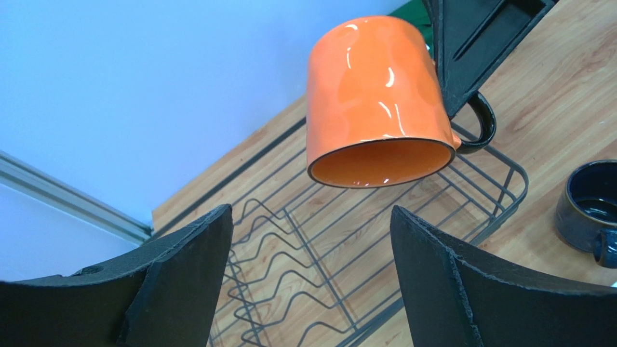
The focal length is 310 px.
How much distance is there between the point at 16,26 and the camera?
15.47 inches

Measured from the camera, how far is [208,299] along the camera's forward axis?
116 mm

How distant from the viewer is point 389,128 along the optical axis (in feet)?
0.529

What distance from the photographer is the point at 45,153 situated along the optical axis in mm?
489

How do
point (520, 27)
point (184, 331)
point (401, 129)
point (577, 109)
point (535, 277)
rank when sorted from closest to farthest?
point (535, 277)
point (184, 331)
point (401, 129)
point (520, 27)
point (577, 109)

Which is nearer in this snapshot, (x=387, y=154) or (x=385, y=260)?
(x=387, y=154)

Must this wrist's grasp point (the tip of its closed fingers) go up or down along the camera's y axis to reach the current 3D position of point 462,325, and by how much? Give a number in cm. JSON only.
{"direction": "down", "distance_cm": 1.8}

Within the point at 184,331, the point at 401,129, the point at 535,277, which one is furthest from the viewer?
the point at 401,129

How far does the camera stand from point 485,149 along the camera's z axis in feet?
1.329

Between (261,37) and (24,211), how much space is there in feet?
1.488

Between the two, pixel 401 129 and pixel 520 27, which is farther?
pixel 520 27

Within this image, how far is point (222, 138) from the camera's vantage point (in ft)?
2.014

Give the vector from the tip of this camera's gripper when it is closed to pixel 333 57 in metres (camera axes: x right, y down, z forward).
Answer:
(0.013, -0.089, 0.036)

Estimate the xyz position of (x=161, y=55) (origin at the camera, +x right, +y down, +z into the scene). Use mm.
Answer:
(-235, -187, 482)

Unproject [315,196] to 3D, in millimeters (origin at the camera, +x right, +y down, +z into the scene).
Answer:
(5, 31, 485)

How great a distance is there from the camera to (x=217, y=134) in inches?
23.73

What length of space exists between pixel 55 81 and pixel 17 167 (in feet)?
0.500

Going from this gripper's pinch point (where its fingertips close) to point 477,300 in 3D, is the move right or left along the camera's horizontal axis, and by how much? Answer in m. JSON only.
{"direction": "right", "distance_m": 0.038}

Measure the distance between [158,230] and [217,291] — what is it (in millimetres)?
542

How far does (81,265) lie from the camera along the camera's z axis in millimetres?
480

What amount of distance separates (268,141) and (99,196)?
0.328 m

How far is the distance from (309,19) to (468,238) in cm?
44.1

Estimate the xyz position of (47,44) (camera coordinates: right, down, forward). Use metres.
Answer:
(-0.355, -0.177, 0.415)

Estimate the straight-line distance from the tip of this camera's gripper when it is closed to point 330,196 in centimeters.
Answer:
32.5

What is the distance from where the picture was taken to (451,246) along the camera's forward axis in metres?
0.095

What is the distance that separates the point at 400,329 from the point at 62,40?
564mm

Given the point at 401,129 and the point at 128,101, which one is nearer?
the point at 401,129
